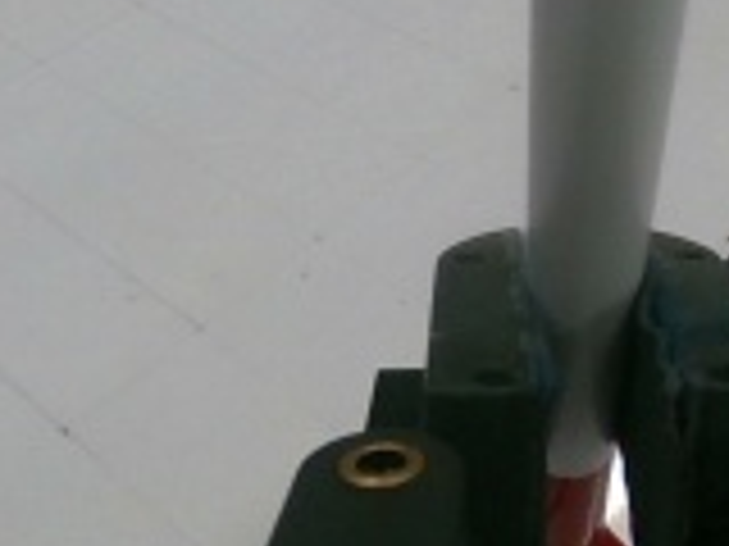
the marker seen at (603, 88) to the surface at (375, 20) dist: 18 cm
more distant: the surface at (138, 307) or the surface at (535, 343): The surface at (138, 307)
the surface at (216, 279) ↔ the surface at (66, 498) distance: 5 cm
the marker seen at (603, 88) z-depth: 8 cm
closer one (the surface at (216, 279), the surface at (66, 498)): The surface at (66, 498)
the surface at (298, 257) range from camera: 20 cm
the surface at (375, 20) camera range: 26 cm
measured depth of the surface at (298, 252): 20 cm
